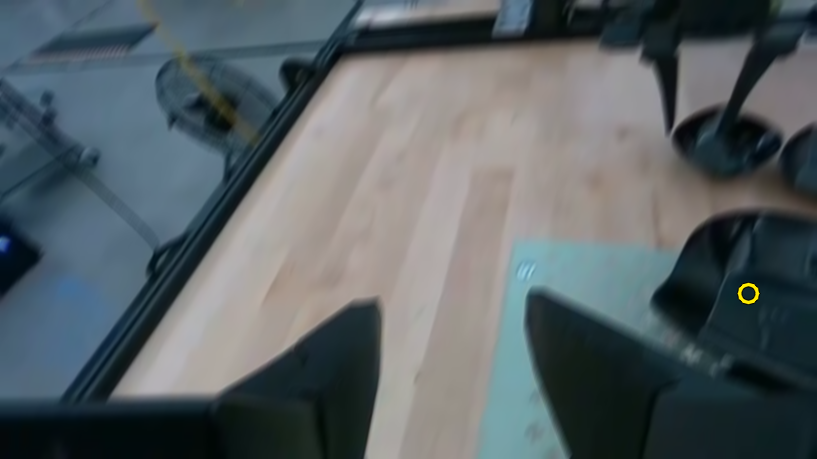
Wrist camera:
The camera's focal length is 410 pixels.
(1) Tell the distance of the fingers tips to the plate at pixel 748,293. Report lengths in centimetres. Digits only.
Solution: 17.4
